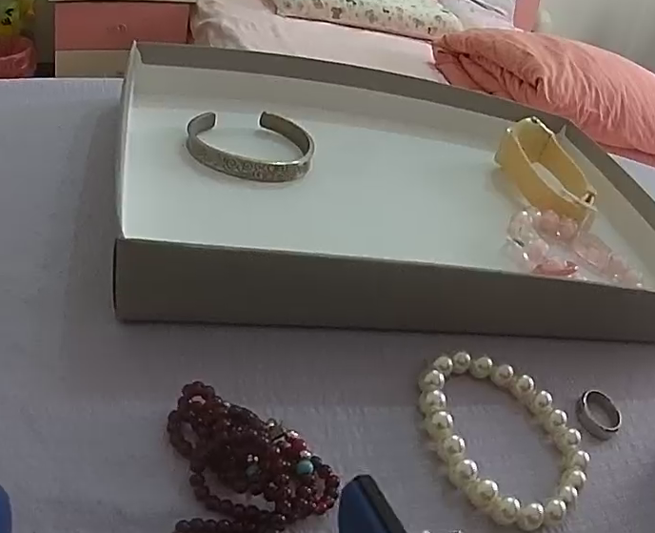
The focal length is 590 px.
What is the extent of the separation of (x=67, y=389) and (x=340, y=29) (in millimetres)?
1708

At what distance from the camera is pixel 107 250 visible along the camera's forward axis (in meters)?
0.22

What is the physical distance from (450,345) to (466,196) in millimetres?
131

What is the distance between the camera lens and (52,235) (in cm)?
21.8

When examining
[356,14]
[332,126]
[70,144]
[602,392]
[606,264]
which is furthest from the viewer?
[356,14]

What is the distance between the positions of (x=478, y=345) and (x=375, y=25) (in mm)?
1747

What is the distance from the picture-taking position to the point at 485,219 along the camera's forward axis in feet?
1.04

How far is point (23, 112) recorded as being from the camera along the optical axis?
11.71 inches

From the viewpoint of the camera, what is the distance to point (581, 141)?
415mm

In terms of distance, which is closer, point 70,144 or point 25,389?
point 25,389

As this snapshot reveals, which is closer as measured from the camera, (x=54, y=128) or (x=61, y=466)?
(x=61, y=466)

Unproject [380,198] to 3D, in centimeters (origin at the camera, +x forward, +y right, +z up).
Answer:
(30.0, 2.8, 3.5)

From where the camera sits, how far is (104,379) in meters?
0.17

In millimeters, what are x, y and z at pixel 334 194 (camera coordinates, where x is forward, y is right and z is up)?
(292, 4, 35)

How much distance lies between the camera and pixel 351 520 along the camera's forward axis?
106 mm

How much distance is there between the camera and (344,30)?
1.69 meters

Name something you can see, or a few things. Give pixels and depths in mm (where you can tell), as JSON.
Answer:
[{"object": "dark red bead bracelet", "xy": [243, 473]}, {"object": "pink nightstand", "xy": [117, 21], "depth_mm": 1670}, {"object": "bed", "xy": [330, 26], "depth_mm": 1702}]

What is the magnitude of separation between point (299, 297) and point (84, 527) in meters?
0.10
